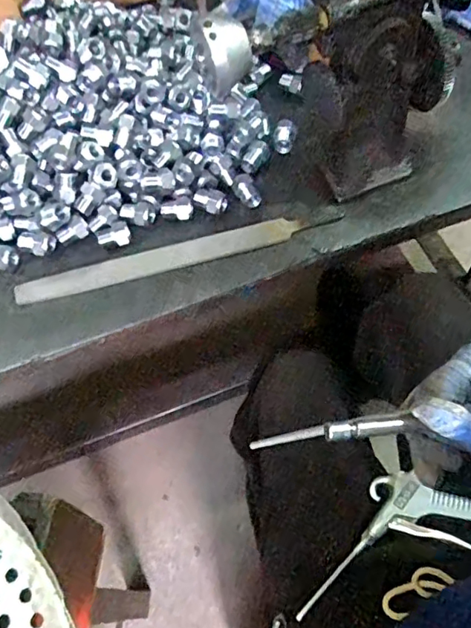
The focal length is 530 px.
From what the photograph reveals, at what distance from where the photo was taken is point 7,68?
0.50 metres

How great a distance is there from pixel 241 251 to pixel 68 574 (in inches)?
14.16

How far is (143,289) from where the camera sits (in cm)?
48.1

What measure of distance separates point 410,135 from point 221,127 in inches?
7.56

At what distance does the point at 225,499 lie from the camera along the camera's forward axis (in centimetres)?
94.2

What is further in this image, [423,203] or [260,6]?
[260,6]

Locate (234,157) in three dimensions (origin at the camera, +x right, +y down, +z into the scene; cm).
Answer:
(-0.1, -15.5, 52.9)

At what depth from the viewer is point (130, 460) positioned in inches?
38.46

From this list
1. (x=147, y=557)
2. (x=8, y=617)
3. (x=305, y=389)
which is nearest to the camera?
(x=8, y=617)

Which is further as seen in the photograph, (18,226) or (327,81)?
(18,226)

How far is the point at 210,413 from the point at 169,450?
10.1 centimetres

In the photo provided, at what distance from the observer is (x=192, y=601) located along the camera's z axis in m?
0.87

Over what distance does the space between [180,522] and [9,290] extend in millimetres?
598

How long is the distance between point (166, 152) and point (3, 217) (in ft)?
0.53

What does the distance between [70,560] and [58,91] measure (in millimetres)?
453

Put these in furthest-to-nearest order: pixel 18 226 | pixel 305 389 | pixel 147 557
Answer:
pixel 147 557
pixel 305 389
pixel 18 226

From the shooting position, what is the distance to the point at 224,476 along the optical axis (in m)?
0.95

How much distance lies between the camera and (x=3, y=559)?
413 millimetres

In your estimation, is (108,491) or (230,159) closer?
(230,159)

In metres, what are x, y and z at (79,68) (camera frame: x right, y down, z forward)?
(-0.145, -0.228, 0.505)

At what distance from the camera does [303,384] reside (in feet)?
1.96

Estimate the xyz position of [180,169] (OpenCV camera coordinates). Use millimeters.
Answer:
(-51, -133, 495)

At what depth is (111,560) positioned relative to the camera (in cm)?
91.0
